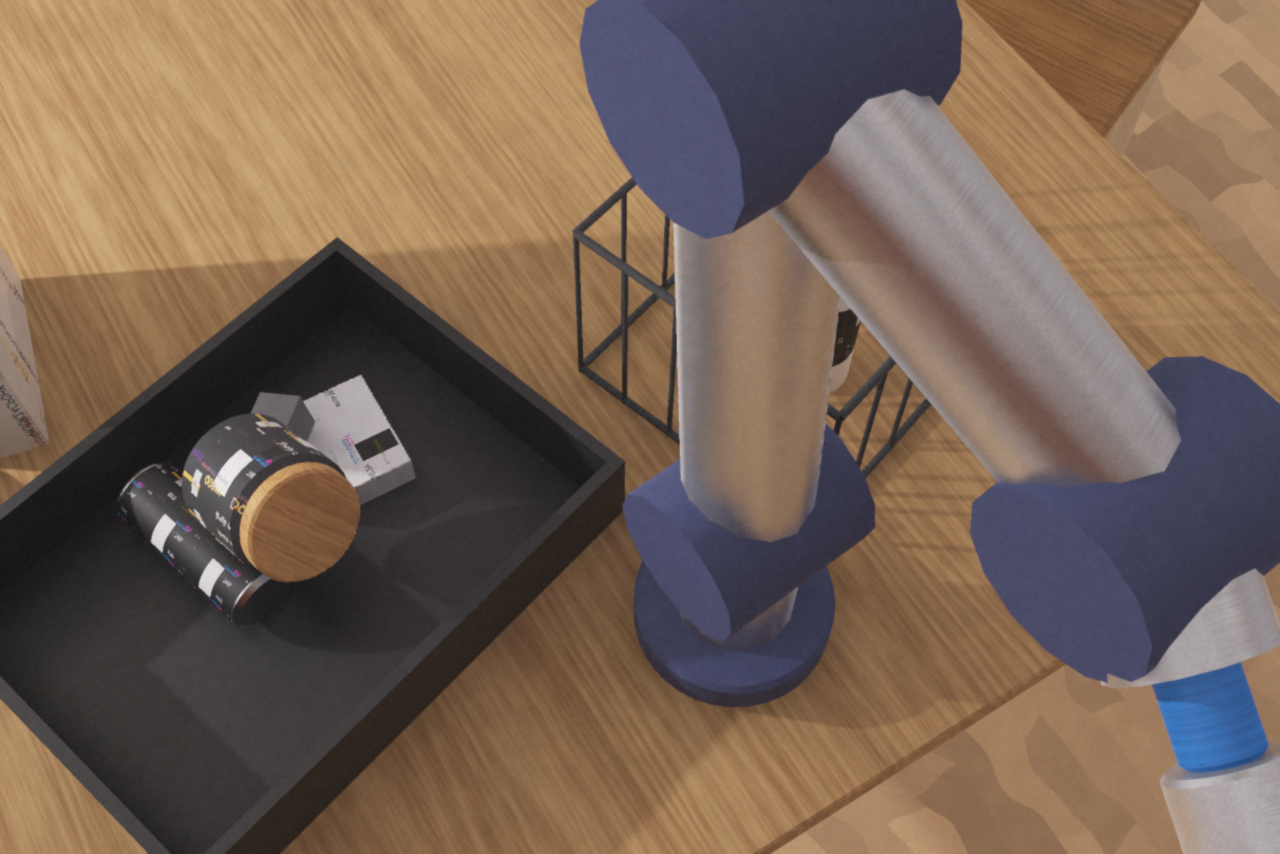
(1) Depth difference? the jar at (271, 497) vs. the spot at (1022, 528). In centimeters, please. No need to be exact. Number only.
Solution: 27
(2) Determine the additional camera distance of the spot at (366, 65) over the can at (195, 547). In centimeters, please. No need to be exact. Number only.
Solution: 31
(3) What depth does the camera see the spot at (1225, 680) at in centimeters? No need to be exact. Number only.
Solution: 66
(4) Please identify which of the spot at (823, 353) and the spot at (935, 805) is nearest the camera.
Solution: spot at (823, 353)
(5) How far into the scene is the spot at (1277, 582), counting from the camera in centimeters? No need to be exact. Number only.
Solution: 209
(6) Camera-to-spot at (1227, 728) range in centimeters? No need to be exact. Number only.
Solution: 65
(7) Please determine how far apart the can at (195, 547) and the jar at (271, 497) are. In centimeters, please. No need to be exact. Number only.
Solution: 12
